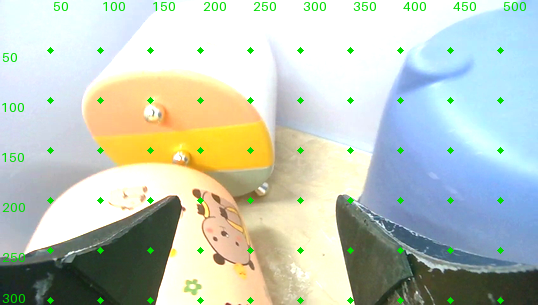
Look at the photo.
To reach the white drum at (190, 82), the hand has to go left.
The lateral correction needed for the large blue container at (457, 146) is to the right.
